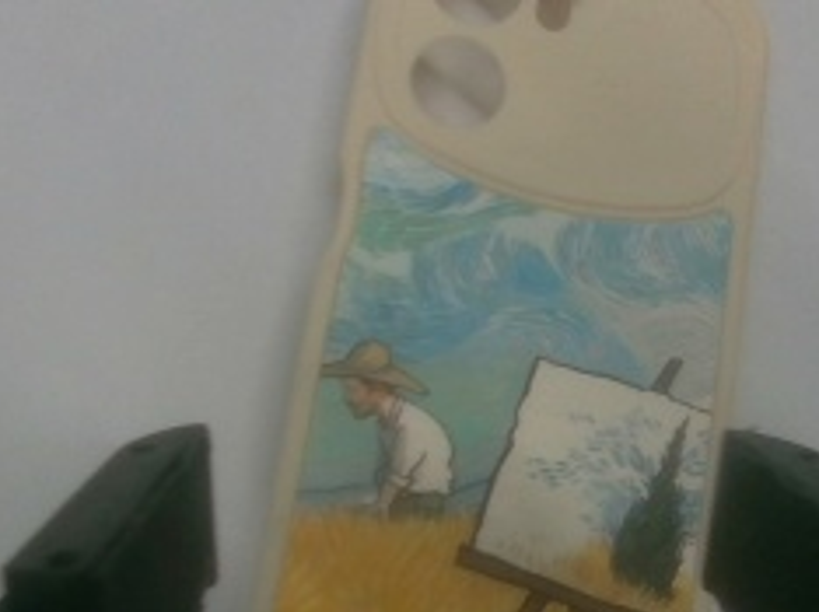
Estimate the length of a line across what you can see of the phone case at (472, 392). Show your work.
Physical span ~ 7.9 cm
Edges: (298, 371), (721, 423)
Span in the image = sqrt((721 - 298)**2 + (423 - 371)**2) = 426 px
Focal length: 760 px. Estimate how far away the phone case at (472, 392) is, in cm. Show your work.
Depth = focal length * physical span / span in the image = 760 * 7.9 / 426 = 14.1 cm
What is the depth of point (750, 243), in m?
0.162
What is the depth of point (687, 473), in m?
0.138
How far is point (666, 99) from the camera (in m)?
0.152
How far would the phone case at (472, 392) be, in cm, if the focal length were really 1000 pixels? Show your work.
Depth = focal length * physical span / span in the image = 1000 * 7.9 / 426 = 18.5 cm
